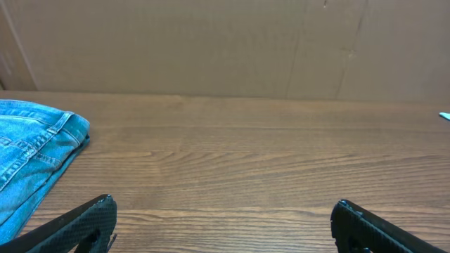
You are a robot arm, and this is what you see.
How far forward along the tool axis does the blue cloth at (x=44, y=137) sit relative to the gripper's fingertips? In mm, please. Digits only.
206
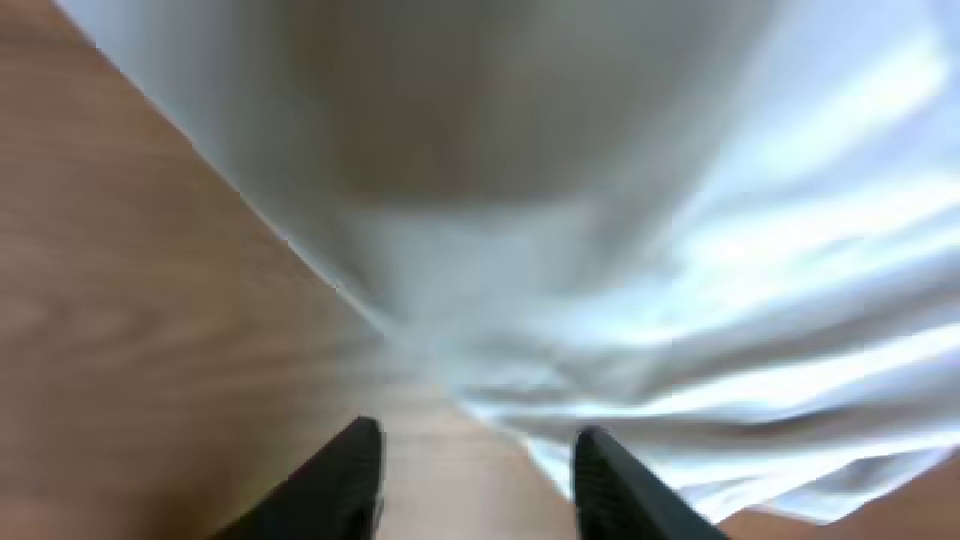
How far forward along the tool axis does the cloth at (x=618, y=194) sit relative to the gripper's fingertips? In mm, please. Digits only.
76
